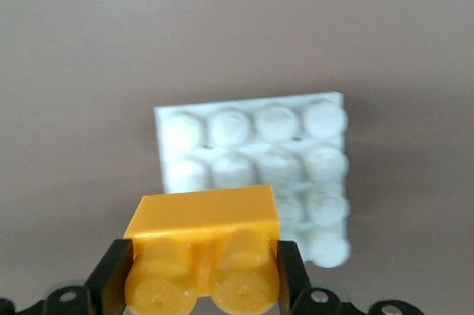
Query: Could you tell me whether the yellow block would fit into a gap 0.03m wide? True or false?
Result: False
